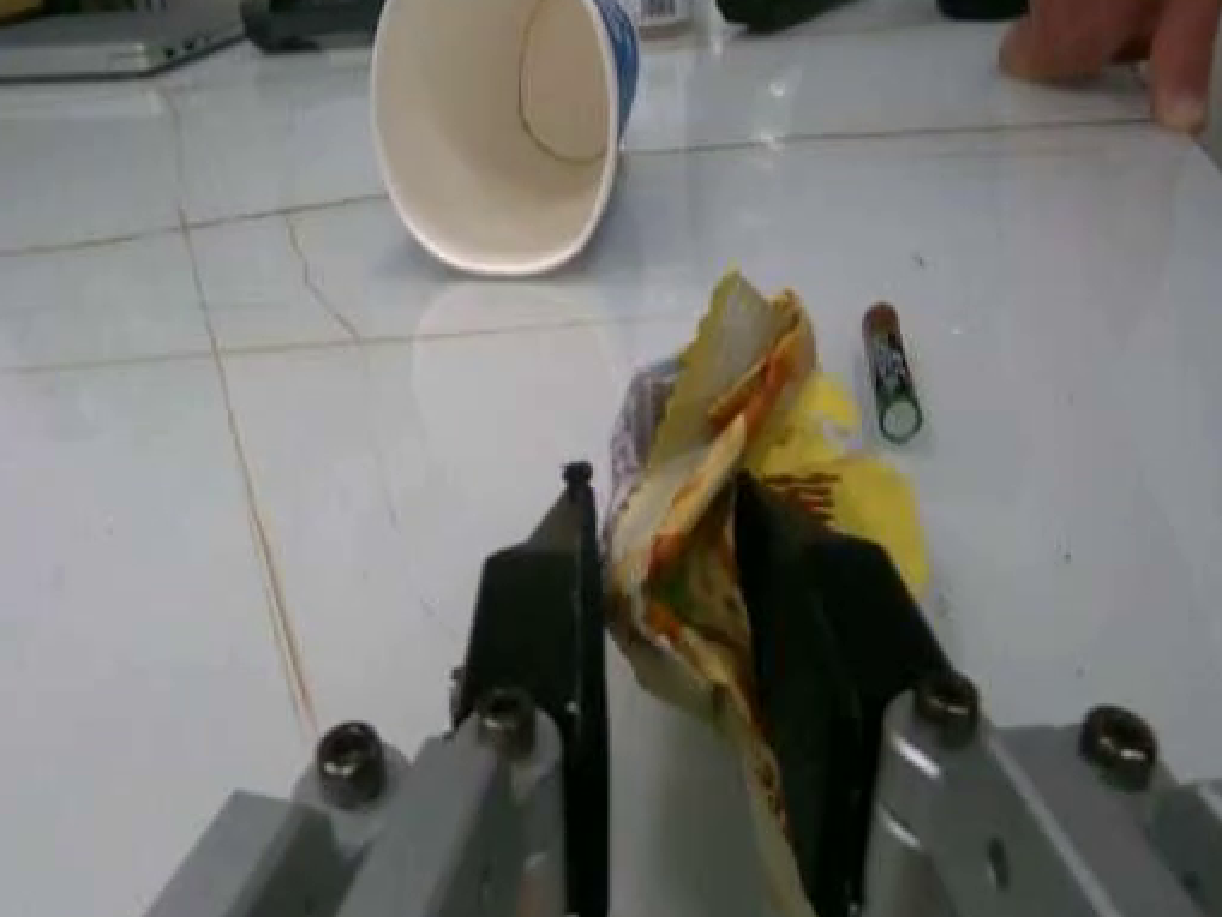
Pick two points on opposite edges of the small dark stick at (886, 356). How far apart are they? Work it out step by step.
Real span ≈ 4.1 cm
Edges: (875, 306), (906, 442)
Span in pixels = √((906 - 875)² + (442 - 306)²) = 139 px
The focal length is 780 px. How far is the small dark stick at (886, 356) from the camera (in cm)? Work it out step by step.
Depth = focal length × real span / span in pixels = 780 × 4.1 / 139 = 23.0 cm
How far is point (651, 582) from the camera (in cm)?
13.5
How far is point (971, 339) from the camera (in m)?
0.237
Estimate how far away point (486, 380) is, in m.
0.248
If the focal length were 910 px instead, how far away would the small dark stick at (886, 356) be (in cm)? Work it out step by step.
Depth = focal length × real span / span in pixels = 910 × 4.1 / 139 = 26.8 cm
